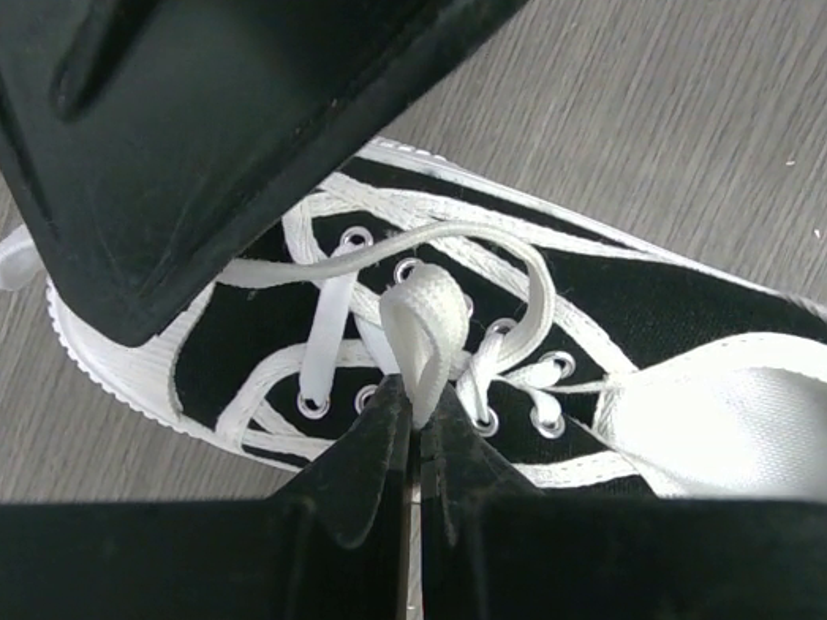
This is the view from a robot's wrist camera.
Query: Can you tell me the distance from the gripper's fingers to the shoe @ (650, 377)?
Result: 5.1 cm
